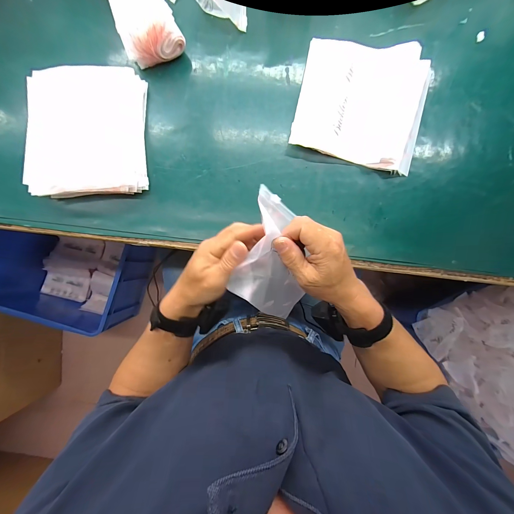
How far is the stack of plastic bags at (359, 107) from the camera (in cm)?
38.0
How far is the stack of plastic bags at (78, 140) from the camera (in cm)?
36.3
